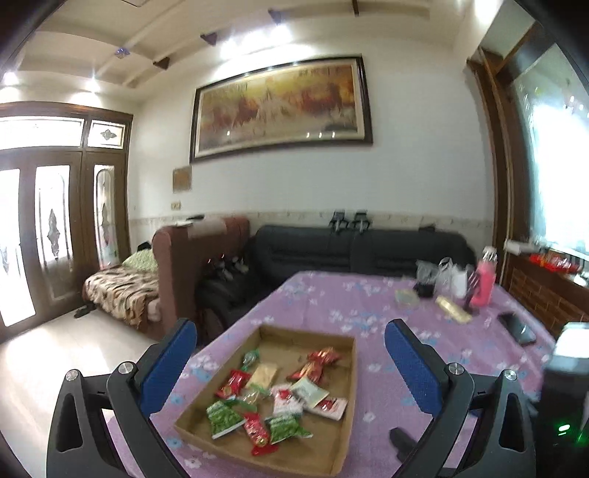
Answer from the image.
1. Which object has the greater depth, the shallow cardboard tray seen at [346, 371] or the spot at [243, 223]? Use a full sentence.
For the shallow cardboard tray seen at [346, 371] versus the spot at [243, 223], the deeper object is the spot at [243, 223].
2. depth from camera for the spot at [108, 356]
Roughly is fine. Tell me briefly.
The depth at the spot at [108, 356] is 1.2 meters.
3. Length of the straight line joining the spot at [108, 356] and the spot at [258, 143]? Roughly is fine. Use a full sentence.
From the spot at [108, 356] to the spot at [258, 143] it is 2.3 meters.
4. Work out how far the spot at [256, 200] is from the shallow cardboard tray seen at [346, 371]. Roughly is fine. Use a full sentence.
The distance of the spot at [256, 200] from the shallow cardboard tray seen at [346, 371] is about 2.0 meters.
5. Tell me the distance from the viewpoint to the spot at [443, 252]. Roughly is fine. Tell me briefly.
The depth of the spot at [443, 252] is 1.5 meters.
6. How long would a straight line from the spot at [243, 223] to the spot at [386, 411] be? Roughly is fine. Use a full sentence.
As the crow flies, the spot at [243, 223] to the spot at [386, 411] is 1.9 meters.
